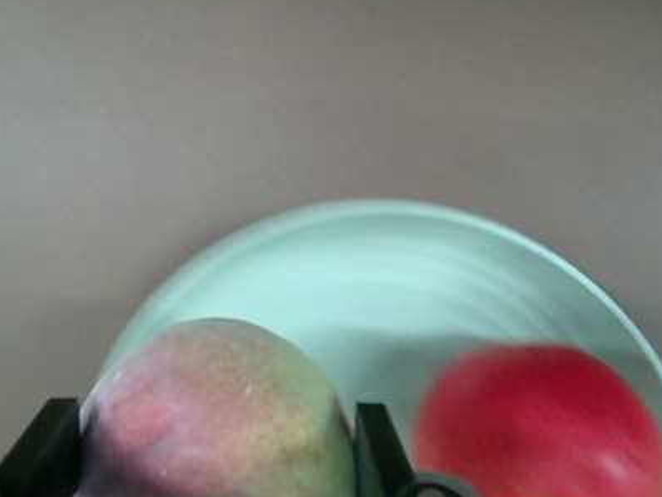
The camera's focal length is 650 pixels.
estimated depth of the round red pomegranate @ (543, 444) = 8 inches
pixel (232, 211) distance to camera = 10 inches
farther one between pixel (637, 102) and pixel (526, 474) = pixel (637, 102)
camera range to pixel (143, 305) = 11 inches
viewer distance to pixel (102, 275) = 10 inches
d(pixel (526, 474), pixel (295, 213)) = 5 inches
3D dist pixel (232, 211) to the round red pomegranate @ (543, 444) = 6 inches
